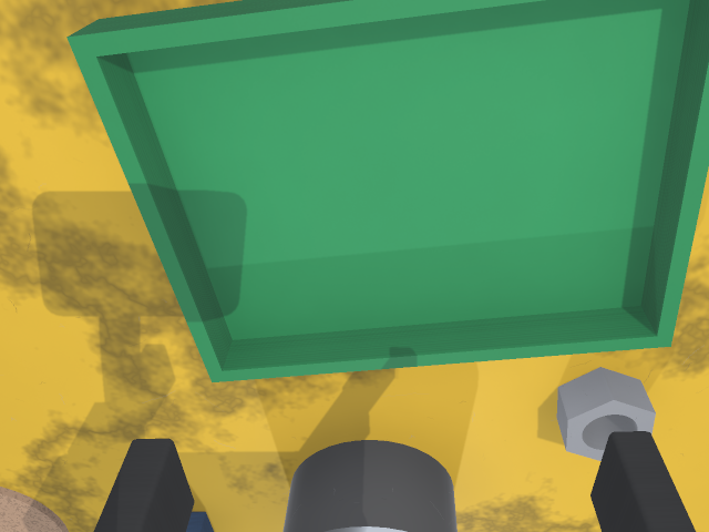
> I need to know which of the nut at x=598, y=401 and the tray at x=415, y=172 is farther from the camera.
nut
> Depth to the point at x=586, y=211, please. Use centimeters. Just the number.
21.8
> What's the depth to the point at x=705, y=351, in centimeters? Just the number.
25.9
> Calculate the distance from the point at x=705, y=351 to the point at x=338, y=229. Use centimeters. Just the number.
17.6
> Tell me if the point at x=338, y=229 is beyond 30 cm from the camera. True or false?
False.
